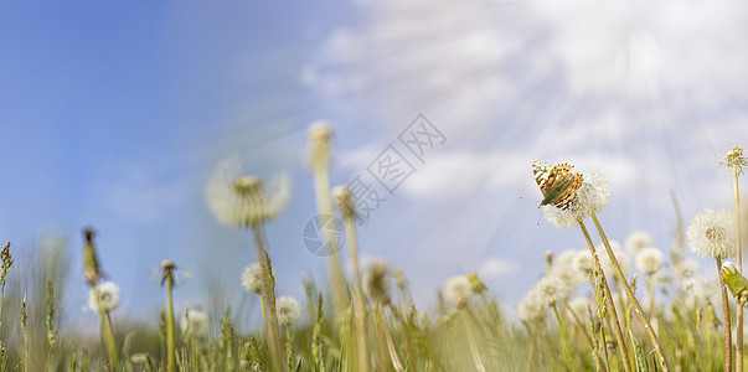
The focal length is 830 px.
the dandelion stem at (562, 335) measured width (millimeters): 4
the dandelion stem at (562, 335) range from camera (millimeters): 804
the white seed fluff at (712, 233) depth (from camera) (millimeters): 681
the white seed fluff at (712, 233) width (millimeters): 41
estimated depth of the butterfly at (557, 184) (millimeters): 630
